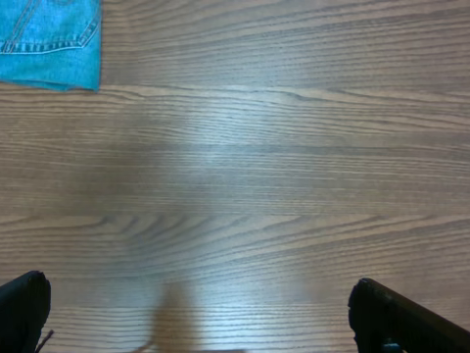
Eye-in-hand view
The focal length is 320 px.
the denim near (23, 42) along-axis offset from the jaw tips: 0.306 m
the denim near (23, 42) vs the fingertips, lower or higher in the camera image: higher
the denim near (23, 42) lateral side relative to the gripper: left
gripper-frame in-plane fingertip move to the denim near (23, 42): 0.197 m to the left, then 0.052 m up
